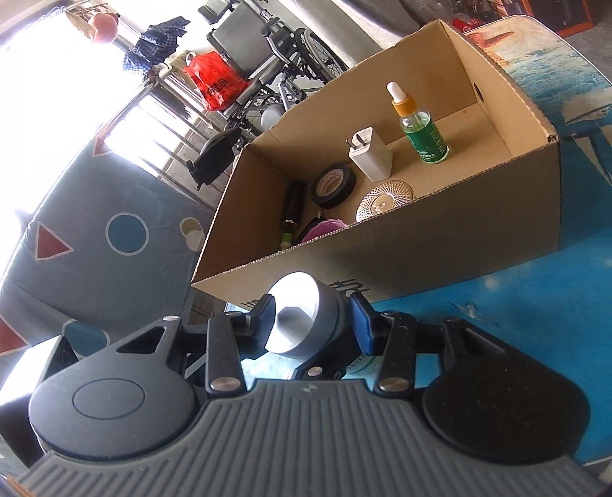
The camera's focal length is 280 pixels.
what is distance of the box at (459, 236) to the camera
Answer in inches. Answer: 6.3 in
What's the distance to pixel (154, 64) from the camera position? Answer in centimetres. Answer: 125.9 cm
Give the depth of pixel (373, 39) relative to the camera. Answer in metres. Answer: 1.058 m
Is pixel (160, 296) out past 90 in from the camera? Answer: nope
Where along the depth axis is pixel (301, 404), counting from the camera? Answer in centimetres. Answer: 5.1 cm
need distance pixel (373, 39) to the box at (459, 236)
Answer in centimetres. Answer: 127.1 cm
